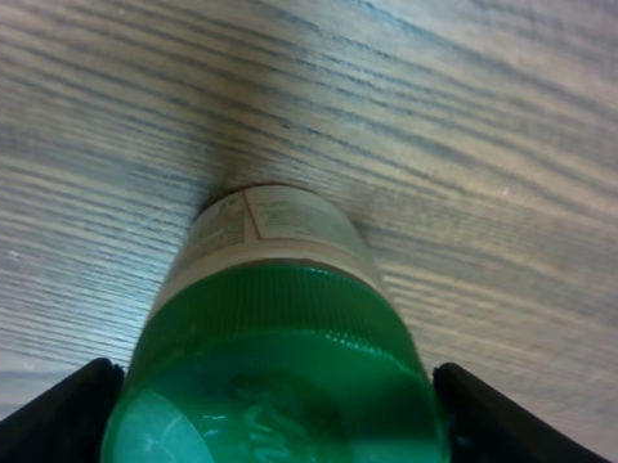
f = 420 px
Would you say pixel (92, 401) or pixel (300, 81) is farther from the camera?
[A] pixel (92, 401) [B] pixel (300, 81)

B

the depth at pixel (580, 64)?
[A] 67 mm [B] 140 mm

B

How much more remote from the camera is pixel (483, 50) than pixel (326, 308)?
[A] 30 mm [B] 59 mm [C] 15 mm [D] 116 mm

B

